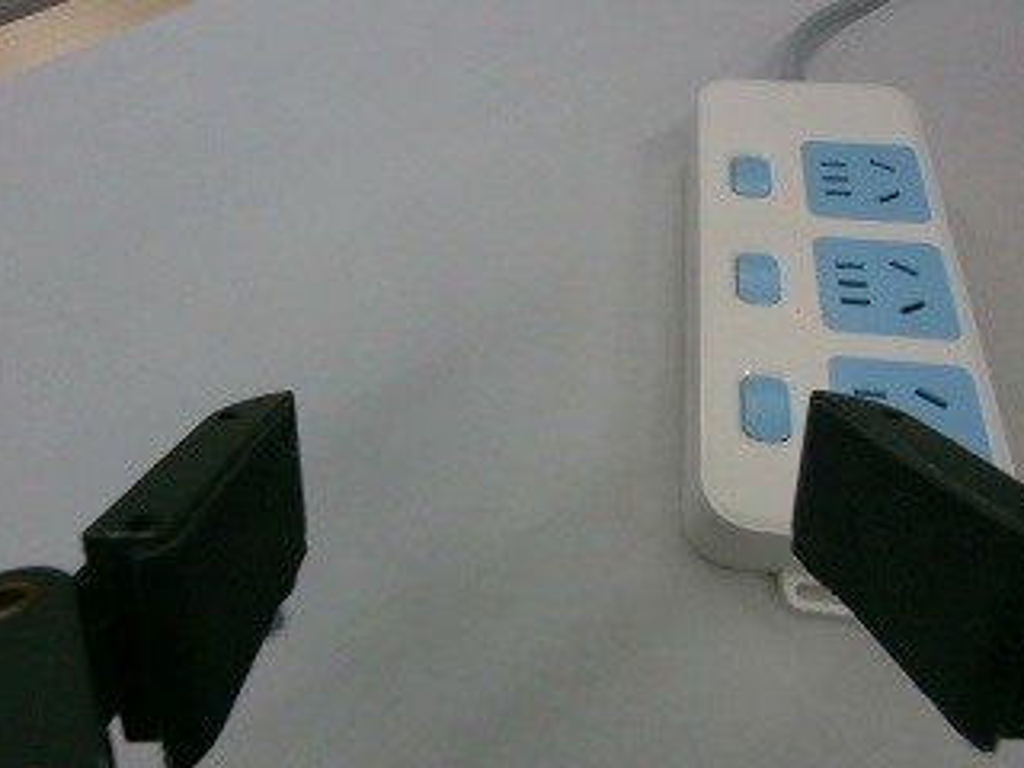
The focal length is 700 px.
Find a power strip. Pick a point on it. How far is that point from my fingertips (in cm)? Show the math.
Where the fingertips would meet: at (555, 430), depth: about 11.4 cm
Power strip: at (827, 292), depth: about 19.1 cm
Ahead = object depth - fingertip depth = 19.1 - 11.4 = 7.7 cm
Right of the fingertips: about 8.2 cm
Down from the fingertips: about -3.3 cm
Distance = sqrt(ahead^2 + right^2 + down^2) = sqrt(7.7^2 + 8.2^2 + (-3.3)^2) = 11.7 cm
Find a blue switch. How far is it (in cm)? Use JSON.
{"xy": [766, 414], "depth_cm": 17.4}
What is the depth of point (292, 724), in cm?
16.5
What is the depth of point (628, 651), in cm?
17.0
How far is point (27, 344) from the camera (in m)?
0.233
